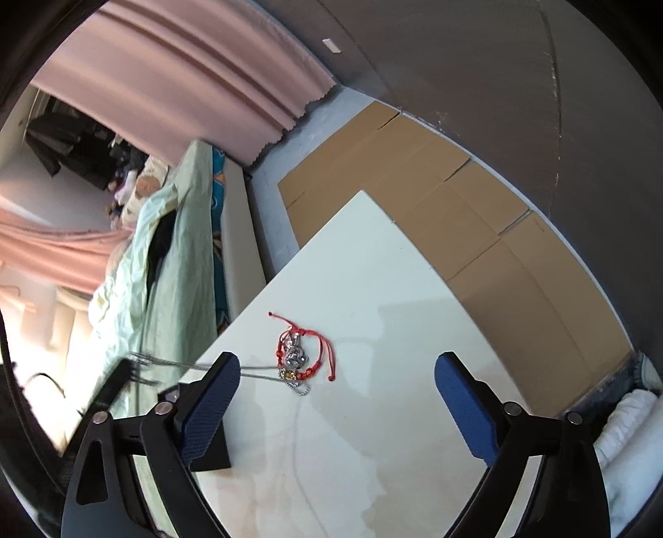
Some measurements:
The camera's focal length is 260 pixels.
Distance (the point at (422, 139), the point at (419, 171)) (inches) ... 6
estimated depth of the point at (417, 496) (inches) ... 5
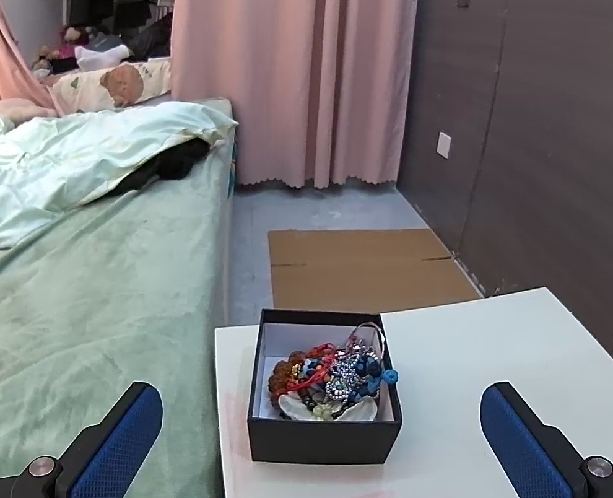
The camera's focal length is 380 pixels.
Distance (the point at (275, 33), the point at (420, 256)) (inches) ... 43
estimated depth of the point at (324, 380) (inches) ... 11
